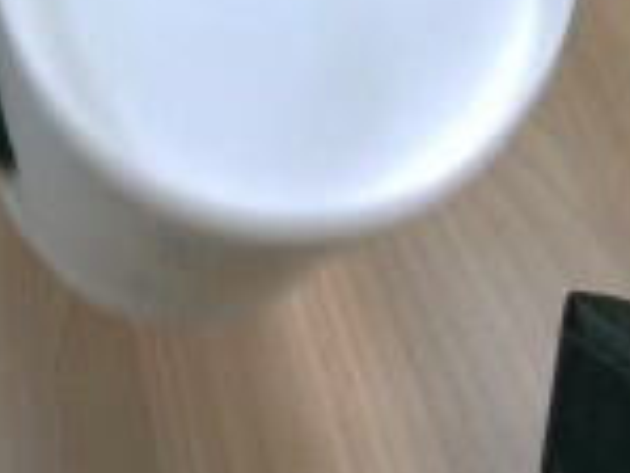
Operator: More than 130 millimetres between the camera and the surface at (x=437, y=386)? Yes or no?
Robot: Yes.
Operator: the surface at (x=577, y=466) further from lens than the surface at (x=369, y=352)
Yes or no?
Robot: No.
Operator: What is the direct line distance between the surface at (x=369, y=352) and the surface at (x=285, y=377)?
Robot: 21 millimetres.
